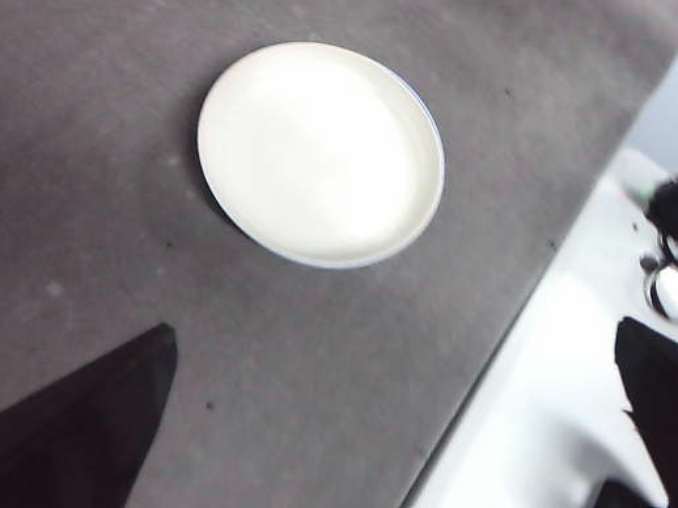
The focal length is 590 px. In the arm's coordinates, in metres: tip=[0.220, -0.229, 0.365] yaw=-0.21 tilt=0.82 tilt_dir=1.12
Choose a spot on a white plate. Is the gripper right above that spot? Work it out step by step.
White plate: pixel (320, 155)
Where the gripper would land: (281, 430)
Error right in the picture ~ 0.013 m
Error up in the picture ~ 0.216 m
Picture right, in the arm's axes = (cos(yaw), sin(yaw)) = (cos(-0.21), sin(-0.21)) = (0.978, -0.208)
Picture up, in the arm's axes = (-sin(yaw), cos(yaw)) = (0.208, 0.978)
Move = error right * picture right + error up * picture up = 0.013 * (0.978, -0.208) + 0.216 * (0.208, 0.978) = (0.058, 0.209) m
Goal = tip + move = (0.220, -0.229) + (0.058, 0.209) = (0.278, -0.020) m
Distance to move = sqrt(0.058**2 + 0.209**2) = 0.217 m
Lined up (within 0.02 m)? 0.217 >= 0.02, so no
